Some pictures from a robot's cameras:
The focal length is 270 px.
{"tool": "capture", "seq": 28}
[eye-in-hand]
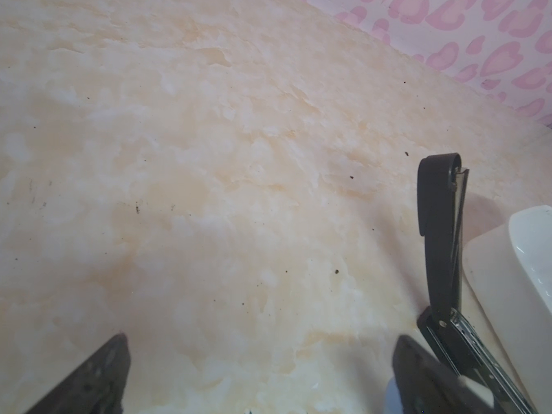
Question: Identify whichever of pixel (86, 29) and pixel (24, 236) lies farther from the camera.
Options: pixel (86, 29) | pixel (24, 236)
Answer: pixel (86, 29)

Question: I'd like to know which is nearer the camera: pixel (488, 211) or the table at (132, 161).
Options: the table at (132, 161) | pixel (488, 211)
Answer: the table at (132, 161)

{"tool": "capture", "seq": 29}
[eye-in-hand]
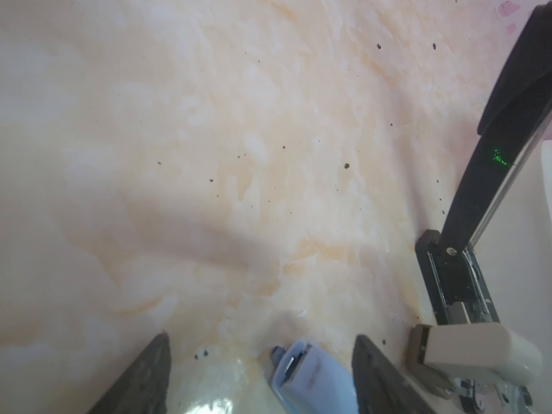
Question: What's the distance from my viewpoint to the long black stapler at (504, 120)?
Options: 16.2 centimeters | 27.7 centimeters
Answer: 16.2 centimeters

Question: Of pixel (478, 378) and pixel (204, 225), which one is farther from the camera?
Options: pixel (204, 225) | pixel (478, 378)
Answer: pixel (478, 378)

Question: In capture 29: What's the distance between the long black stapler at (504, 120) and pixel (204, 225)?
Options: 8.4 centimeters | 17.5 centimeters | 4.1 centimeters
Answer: 17.5 centimeters

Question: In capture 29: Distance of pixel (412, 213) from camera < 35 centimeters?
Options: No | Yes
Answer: Yes

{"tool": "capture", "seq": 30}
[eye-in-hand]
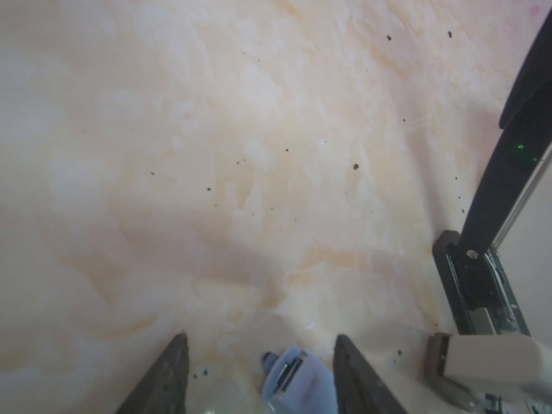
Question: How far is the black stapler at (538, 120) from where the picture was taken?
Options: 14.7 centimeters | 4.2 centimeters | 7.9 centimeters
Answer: 14.7 centimeters

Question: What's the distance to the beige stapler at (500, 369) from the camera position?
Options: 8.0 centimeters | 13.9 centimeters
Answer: 13.9 centimeters

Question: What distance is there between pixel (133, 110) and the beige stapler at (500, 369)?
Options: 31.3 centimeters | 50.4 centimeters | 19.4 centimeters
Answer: 19.4 centimeters

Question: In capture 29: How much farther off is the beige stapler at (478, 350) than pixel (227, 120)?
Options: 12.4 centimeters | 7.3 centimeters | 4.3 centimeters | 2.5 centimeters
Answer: 2.5 centimeters

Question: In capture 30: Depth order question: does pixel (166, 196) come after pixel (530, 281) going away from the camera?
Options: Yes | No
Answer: No

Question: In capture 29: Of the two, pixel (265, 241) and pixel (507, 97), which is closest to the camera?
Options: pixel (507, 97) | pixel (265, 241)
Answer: pixel (265, 241)

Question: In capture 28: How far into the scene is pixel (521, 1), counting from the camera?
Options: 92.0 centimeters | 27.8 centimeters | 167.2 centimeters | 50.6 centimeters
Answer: 50.6 centimeters

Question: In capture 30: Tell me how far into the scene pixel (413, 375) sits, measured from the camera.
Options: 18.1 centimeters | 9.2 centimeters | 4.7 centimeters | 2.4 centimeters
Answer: 18.1 centimeters

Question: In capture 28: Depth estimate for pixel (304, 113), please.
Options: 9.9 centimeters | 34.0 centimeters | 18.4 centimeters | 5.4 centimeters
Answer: 34.0 centimeters

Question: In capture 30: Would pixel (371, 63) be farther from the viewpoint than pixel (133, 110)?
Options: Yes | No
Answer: Yes

